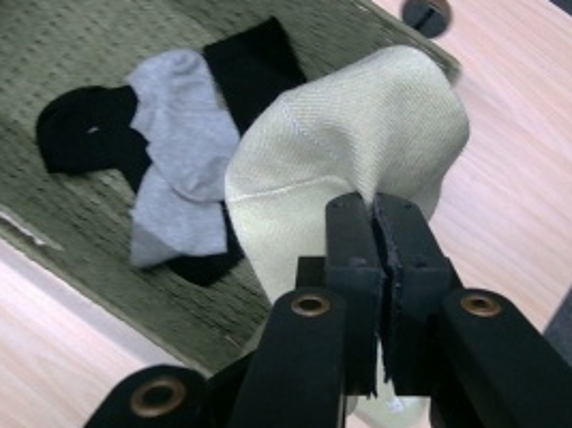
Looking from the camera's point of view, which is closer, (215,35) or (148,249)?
(148,249)

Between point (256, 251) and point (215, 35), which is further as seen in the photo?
point (215, 35)

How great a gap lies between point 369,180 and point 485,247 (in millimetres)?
311

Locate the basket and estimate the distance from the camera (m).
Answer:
[35, 22], 0.429 m

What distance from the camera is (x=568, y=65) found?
41.1 centimetres

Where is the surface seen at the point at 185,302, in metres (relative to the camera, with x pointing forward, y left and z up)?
(0.402, 0.084, -0.075)

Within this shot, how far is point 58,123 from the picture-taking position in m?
0.409

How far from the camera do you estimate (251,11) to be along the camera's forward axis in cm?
42.0

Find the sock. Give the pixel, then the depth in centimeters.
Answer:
(345,150), 13.3 centimeters

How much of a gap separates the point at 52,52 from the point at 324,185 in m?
0.379

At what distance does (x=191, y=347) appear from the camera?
308 mm

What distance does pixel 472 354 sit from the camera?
0.201 ft

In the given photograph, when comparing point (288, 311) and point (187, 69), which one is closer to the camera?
point (288, 311)

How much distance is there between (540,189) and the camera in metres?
0.401

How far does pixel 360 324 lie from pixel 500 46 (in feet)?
1.380

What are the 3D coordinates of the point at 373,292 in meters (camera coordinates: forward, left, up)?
(0.081, -0.016, -0.014)

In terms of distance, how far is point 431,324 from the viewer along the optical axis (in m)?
0.080

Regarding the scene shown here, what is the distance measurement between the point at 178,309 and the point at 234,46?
0.752 ft

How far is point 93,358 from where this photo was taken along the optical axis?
406 mm
